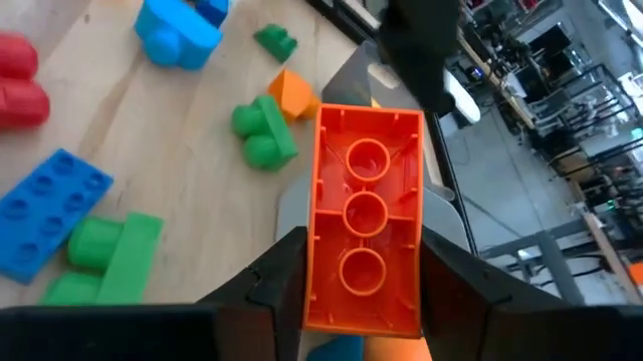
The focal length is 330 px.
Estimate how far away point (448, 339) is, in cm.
7.2
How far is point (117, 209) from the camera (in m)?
0.203
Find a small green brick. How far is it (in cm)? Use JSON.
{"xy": [273, 38], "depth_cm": 38.1}
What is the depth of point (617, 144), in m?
3.936
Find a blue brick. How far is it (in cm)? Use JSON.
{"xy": [52, 200], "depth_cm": 16.6}
